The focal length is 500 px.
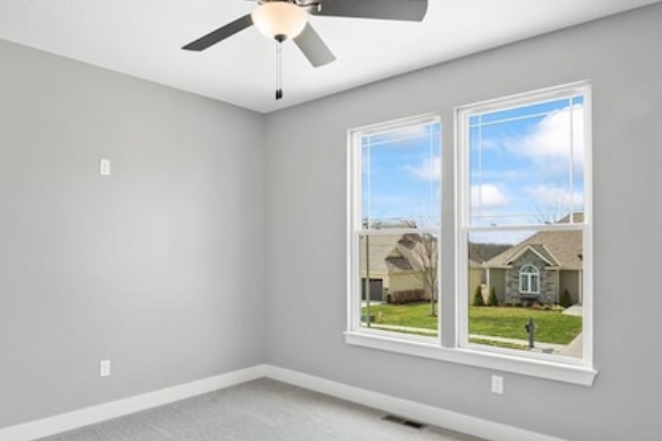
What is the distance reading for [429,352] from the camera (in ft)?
12.1

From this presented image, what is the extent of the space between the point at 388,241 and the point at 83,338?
97.8 inches

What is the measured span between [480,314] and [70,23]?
10.8ft

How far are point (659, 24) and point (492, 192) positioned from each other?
1308 mm

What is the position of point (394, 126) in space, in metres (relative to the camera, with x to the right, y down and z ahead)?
(0.51, -0.76, 4.13)

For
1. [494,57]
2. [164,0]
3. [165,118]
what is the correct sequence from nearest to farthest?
[164,0] < [494,57] < [165,118]

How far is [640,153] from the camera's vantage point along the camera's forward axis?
2.91 m

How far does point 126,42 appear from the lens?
3286 millimetres

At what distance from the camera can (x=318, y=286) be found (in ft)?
14.7

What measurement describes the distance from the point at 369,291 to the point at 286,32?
2.57m

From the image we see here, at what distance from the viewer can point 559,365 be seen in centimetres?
311

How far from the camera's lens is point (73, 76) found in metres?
3.58

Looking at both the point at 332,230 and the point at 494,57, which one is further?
the point at 332,230

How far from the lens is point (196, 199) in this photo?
4369 millimetres

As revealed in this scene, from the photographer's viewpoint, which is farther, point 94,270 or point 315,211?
point 315,211

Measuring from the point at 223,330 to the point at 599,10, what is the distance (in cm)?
369

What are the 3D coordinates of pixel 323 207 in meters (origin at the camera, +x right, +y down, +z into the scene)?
(-0.08, -0.11, 4.49)

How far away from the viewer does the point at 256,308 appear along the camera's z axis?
15.9 feet

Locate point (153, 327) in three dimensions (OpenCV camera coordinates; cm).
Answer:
(-146, 88, 398)

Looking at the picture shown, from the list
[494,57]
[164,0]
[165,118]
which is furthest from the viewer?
[165,118]

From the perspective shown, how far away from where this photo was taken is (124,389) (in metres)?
3.76

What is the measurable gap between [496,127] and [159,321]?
300cm

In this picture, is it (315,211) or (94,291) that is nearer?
(94,291)
